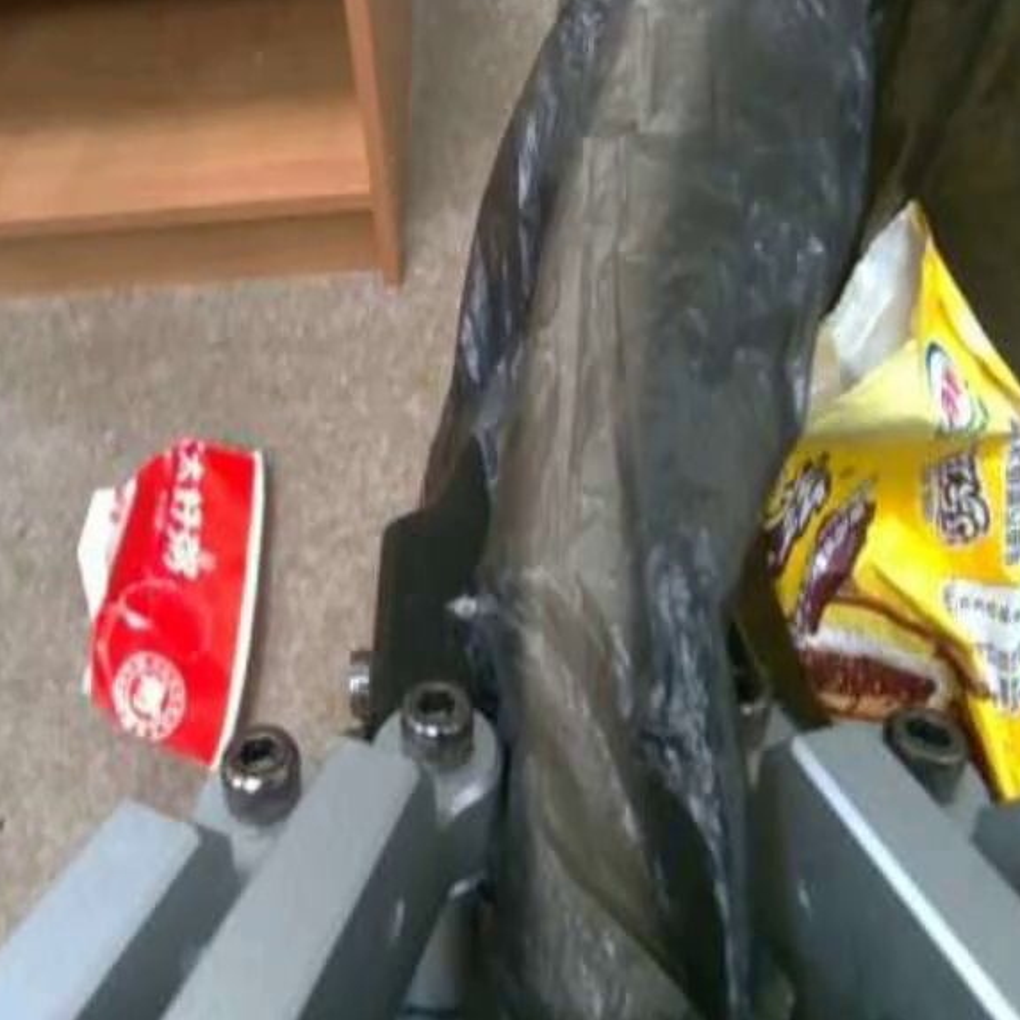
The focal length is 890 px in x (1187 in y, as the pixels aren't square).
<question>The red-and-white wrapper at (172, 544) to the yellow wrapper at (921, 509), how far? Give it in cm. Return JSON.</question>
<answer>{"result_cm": 42.1}</answer>
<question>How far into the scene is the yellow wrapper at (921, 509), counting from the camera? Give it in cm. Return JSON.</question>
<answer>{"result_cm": 23.2}</answer>
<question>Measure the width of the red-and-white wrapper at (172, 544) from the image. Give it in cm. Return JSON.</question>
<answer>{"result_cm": 10.0}</answer>
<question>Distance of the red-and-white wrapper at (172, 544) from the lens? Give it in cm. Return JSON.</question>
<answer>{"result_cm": 54.5}</answer>
